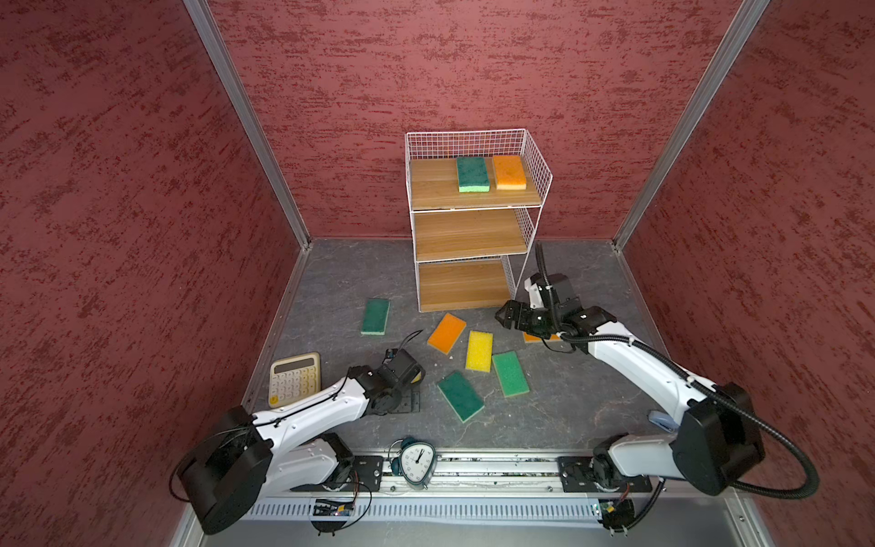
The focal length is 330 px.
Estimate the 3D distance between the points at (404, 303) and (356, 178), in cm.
43.3
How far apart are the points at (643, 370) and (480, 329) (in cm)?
53.5
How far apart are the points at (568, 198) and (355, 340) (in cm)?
82.6
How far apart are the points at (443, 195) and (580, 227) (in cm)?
68.7
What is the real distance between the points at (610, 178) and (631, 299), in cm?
40.2
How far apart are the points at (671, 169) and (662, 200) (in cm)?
9.5
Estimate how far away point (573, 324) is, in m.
0.610
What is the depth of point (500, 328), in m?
1.009
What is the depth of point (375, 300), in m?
1.072
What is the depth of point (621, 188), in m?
1.090
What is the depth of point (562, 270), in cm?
115.8
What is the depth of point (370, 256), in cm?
119.8
